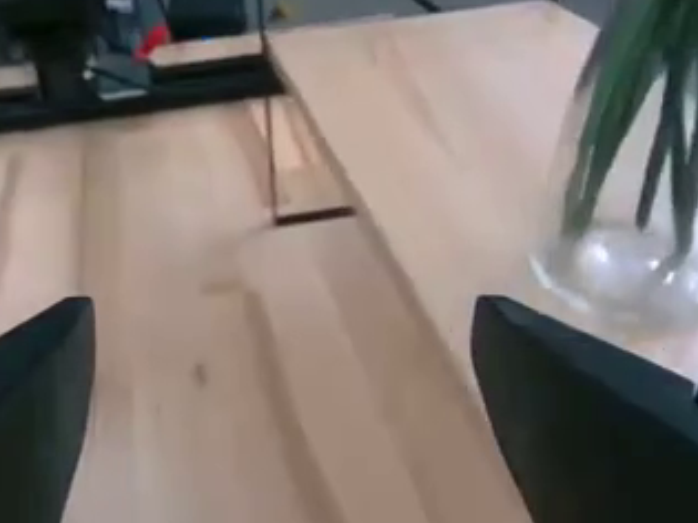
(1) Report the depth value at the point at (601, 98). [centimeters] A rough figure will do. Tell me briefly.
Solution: About 22 cm from the camera.
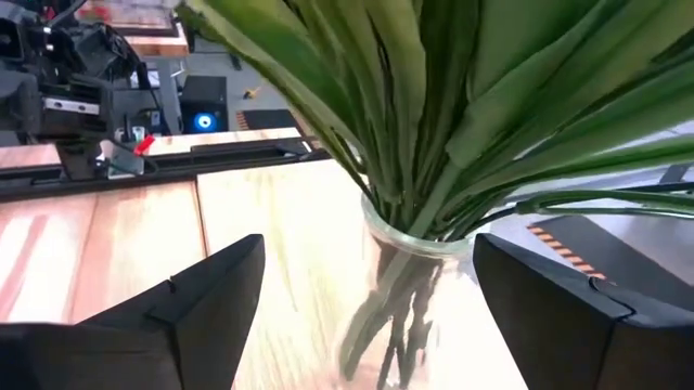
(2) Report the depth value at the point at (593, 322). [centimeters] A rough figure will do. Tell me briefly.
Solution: About 6 cm from the camera.
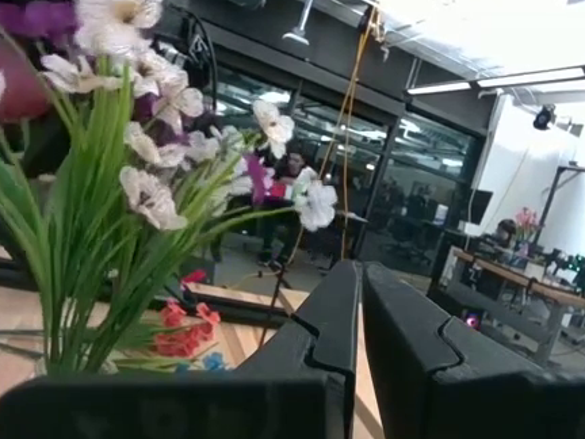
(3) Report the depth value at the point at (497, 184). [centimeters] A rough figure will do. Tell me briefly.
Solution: About 458 cm from the camera.
